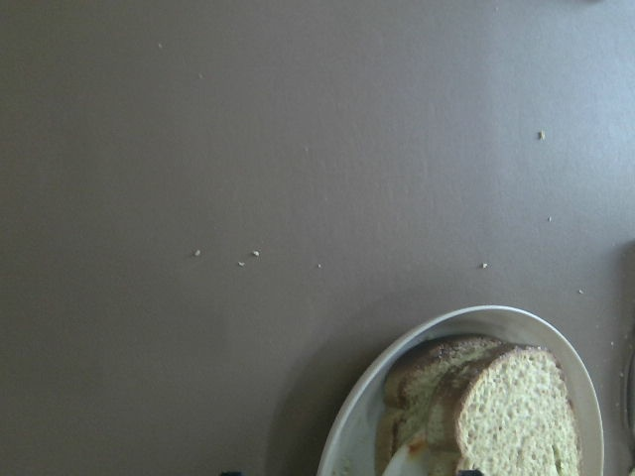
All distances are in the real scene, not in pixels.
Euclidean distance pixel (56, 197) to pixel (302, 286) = 5 inches
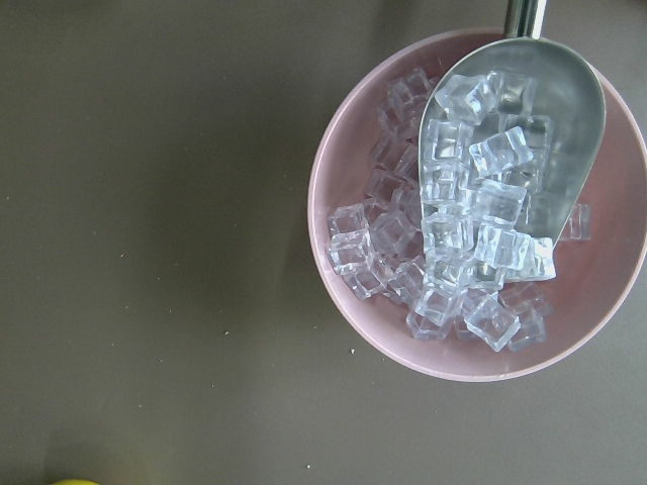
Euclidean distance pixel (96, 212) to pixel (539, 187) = 12 inches
